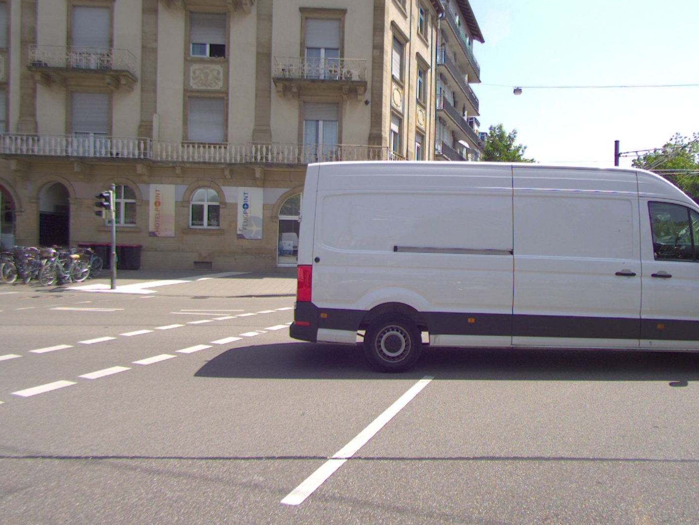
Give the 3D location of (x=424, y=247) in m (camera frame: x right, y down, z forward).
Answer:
(0.94, -0.17, 5.97)

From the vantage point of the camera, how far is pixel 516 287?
19.0ft

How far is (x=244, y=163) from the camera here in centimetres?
2125

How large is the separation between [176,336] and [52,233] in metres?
18.7

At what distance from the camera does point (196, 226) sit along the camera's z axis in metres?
22.1

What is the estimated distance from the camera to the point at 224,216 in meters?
21.9

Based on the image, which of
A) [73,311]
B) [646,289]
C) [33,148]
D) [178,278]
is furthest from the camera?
[33,148]

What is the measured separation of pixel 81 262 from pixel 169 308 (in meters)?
7.31

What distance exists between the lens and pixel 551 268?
5.79 metres

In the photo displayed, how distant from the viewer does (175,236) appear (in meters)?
21.9

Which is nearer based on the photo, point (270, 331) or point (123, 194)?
point (270, 331)

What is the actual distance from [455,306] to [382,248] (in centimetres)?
112

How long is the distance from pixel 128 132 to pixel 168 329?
16.0 meters

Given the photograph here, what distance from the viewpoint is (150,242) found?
21962 mm

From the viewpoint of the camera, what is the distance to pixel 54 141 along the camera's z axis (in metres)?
21.9

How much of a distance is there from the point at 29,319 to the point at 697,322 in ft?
37.8

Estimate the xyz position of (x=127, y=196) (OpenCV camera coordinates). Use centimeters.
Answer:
(-1182, -341, 2682)

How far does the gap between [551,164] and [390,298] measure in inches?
101

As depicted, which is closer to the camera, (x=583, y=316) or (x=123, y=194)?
(x=583, y=316)

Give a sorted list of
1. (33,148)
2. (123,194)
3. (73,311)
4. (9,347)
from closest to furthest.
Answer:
(9,347)
(73,311)
(33,148)
(123,194)

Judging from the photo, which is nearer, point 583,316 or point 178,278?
point 583,316

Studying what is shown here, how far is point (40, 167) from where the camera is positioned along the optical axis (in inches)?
862

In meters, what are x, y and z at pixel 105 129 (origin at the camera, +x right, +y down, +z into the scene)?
(-10.71, -5.67, 22.05)
